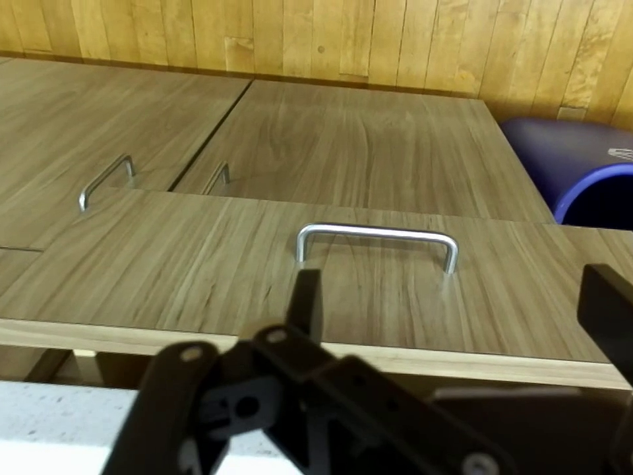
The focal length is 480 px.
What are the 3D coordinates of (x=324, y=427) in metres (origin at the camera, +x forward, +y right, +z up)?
(0.098, 0.002, -0.038)

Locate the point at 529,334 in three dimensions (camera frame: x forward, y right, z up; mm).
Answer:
(282, 128, -58)

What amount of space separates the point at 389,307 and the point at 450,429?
22.4cm

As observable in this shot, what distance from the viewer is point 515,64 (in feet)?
3.063

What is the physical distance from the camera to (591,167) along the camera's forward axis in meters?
0.575

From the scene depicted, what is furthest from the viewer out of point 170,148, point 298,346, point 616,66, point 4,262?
point 616,66

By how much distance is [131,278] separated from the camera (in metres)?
0.316

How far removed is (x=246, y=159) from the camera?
2.043ft

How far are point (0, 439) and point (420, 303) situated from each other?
0.761 ft

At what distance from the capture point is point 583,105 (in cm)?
96.0

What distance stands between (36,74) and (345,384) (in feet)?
3.075

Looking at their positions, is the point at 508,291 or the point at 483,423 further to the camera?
the point at 508,291

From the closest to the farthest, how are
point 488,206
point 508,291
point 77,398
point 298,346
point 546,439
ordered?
point 546,439, point 298,346, point 77,398, point 508,291, point 488,206

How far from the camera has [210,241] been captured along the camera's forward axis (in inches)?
13.93

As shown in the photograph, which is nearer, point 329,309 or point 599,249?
point 329,309

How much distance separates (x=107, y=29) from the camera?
99.2 cm

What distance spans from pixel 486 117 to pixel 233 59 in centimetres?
51.4

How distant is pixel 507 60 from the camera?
930 millimetres

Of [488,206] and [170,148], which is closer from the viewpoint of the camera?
[488,206]

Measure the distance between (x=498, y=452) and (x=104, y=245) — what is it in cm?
32.1

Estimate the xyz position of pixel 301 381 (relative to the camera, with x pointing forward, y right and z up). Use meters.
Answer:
(0.097, -0.003, -0.029)

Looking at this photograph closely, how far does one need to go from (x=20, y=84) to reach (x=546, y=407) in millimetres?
905

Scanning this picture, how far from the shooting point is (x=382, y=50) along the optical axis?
3.108ft
